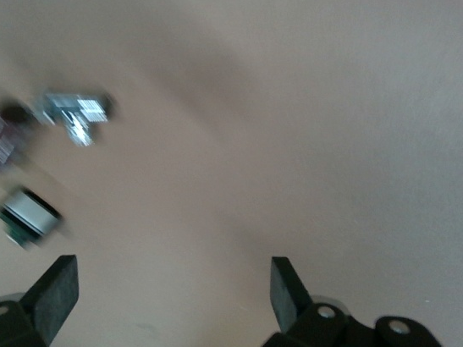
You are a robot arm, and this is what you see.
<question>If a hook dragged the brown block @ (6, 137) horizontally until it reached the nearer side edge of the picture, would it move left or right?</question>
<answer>left</answer>
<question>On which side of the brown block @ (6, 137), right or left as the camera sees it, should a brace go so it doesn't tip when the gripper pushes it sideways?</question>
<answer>left</answer>
